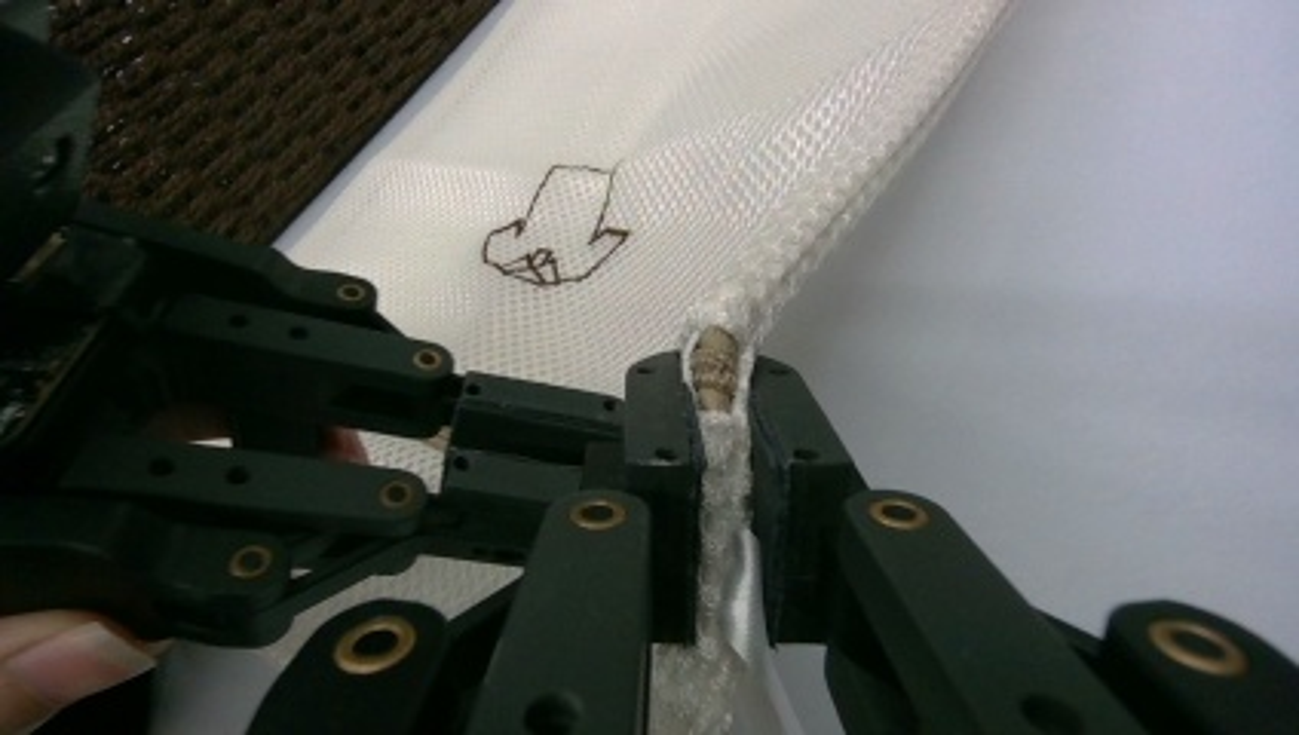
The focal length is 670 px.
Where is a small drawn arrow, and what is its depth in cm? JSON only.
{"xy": [556, 243], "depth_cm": 23.9}
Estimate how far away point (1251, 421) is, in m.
0.131
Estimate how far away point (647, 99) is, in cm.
27.8
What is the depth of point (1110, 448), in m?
0.136
